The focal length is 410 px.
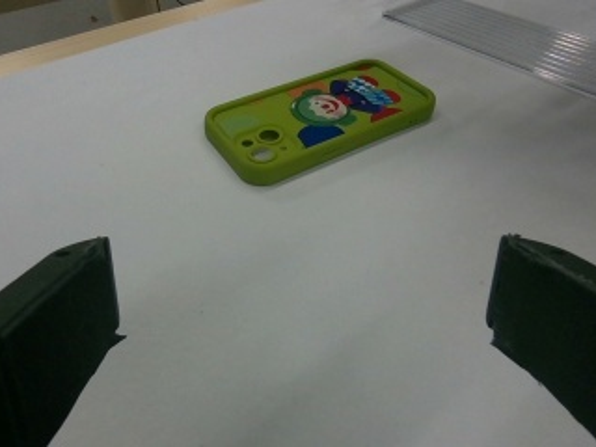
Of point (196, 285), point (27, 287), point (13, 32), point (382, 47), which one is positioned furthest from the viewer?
point (13, 32)

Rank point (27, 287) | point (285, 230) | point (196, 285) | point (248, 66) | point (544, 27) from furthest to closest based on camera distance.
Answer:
point (544, 27) → point (248, 66) → point (285, 230) → point (196, 285) → point (27, 287)

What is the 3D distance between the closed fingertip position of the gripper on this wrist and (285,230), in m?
0.103

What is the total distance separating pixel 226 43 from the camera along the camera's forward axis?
36.5cm

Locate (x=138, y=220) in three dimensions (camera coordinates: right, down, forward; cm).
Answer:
(-8.7, -0.2, 21.5)

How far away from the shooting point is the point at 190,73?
326 mm

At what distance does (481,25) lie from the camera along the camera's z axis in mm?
402

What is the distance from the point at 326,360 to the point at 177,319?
6.7 centimetres

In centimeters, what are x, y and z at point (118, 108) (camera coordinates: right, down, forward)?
(-13.2, -8.4, 28.8)

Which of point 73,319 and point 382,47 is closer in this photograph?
point 73,319

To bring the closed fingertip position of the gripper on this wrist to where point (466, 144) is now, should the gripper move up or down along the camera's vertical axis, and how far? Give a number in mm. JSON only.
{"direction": "up", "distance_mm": 60}

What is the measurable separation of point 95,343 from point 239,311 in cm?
10.3

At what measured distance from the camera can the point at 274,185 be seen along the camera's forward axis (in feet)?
0.786

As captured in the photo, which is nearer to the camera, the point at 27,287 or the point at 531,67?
the point at 27,287

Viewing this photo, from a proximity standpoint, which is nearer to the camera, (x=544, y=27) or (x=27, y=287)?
(x=27, y=287)

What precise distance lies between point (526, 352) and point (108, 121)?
282 millimetres

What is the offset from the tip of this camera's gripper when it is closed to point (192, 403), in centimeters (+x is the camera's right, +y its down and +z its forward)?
(-4.2, 6.2, 4.0)

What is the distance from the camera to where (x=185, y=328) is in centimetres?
17.4

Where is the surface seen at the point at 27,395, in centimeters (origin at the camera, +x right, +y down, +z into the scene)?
(-4.3, 2.7, 6.1)

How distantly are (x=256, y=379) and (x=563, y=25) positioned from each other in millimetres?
445

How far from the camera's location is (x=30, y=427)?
0.062 m

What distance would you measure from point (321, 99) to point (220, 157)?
8.4 cm

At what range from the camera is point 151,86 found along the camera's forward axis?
0.311 m

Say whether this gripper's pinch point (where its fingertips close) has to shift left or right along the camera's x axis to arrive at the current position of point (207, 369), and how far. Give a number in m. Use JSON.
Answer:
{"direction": "left", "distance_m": 0.039}

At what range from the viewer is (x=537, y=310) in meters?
0.077

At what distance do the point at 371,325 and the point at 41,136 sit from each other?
24.3 centimetres

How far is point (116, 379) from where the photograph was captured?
6.20 inches
